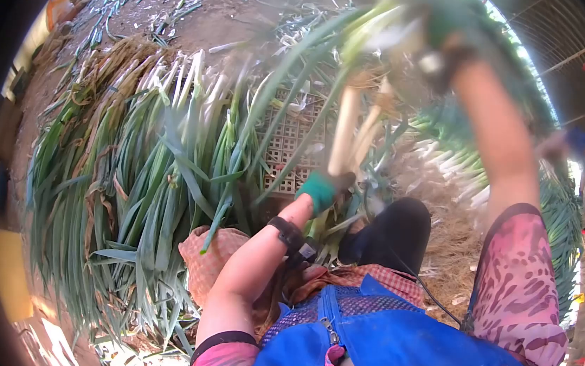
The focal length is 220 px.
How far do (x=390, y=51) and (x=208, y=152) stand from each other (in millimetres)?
515

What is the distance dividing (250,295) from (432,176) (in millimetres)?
882

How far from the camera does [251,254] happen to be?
31.1cm

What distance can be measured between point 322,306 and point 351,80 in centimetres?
35.3

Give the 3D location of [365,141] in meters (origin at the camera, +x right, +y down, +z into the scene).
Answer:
(0.142, -0.084, 0.406)

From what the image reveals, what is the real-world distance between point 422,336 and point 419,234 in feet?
1.245

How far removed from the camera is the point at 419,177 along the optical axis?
2.834 feet

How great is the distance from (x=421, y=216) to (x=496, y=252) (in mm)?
359

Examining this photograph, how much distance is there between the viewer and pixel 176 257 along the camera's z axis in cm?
47.9

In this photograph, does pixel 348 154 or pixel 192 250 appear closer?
pixel 192 250

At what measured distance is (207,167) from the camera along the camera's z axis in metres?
0.567

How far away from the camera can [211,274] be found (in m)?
0.333

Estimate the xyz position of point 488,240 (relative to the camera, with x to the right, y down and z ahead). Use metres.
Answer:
(0.220, 0.062, 0.163)

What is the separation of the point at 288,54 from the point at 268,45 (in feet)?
0.412

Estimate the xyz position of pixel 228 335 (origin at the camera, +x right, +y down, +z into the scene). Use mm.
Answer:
(-77, 170, 193)

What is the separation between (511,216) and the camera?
0.138 meters

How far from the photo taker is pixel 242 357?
0.560 feet

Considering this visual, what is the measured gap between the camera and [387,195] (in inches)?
38.62

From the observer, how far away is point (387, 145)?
986 mm
